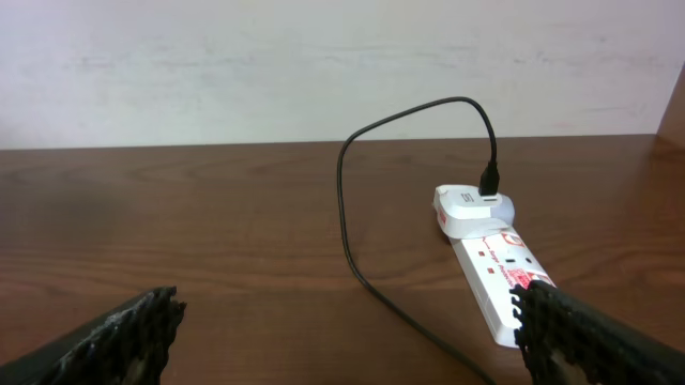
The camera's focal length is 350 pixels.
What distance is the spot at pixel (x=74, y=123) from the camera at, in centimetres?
60.4 cm, roughly.
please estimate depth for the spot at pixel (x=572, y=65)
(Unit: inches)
I'd say 21.7 in.
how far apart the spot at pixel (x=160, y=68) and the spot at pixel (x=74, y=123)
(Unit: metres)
Close to 0.198 m.
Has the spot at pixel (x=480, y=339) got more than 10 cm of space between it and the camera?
Yes.
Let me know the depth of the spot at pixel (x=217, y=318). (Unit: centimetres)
I'd say 29.5 cm.
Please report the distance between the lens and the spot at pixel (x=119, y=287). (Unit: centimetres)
Depth: 33.2 cm.
